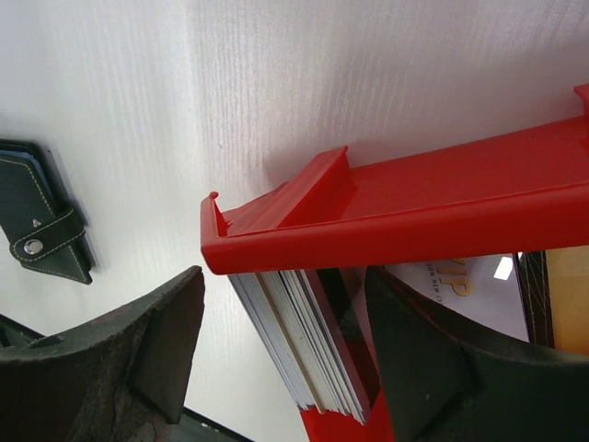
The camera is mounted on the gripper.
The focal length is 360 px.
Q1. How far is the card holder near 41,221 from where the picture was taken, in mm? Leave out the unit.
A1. 246

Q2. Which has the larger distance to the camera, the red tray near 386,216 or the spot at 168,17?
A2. spot at 168,17

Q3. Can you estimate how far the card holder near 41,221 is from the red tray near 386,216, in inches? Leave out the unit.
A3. 10

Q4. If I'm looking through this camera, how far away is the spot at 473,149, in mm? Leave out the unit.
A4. 122

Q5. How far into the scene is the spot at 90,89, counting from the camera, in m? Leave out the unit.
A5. 0.19

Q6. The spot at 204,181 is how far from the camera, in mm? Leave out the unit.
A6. 191

